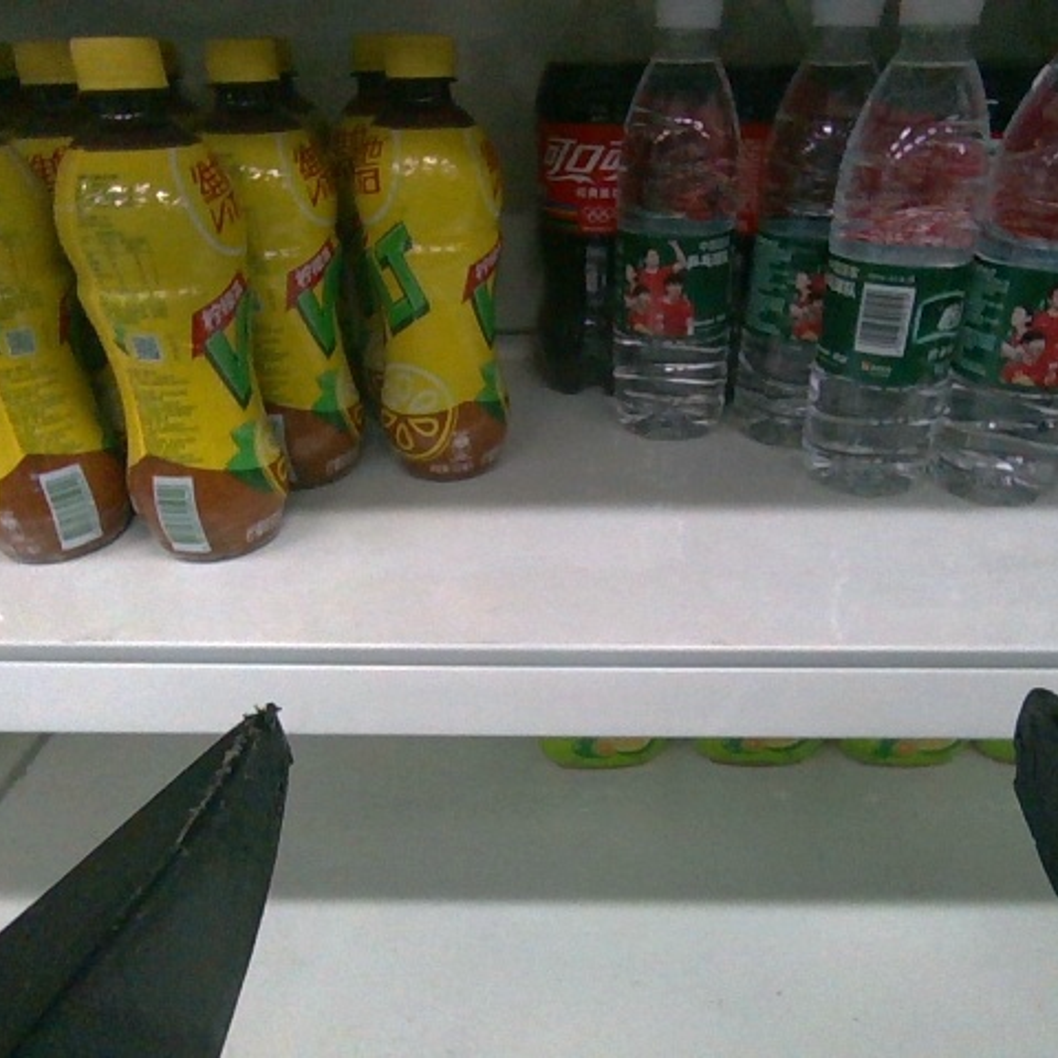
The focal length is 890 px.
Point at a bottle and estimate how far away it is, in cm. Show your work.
Location: (911, 186)
Edge pixels: (831, 231), (970, 257)
Size in pixels = √((970 − 831)² + (257 − 231)²) = 141 px
Actual size ≈ 6.2 cm
Depth = focal length × actual size ÷ size in pixels = 890 × 6.2 ÷ 141 = 39.1 cm
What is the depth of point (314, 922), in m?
0.536
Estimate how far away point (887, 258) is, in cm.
39.0
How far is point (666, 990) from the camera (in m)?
0.497
